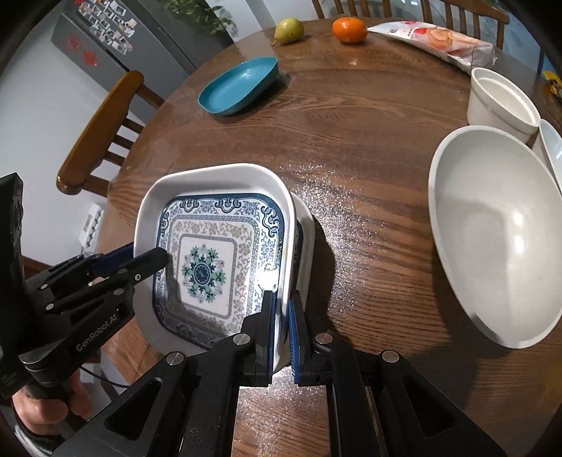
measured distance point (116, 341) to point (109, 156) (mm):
458
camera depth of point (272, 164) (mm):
205
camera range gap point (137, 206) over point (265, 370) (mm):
219
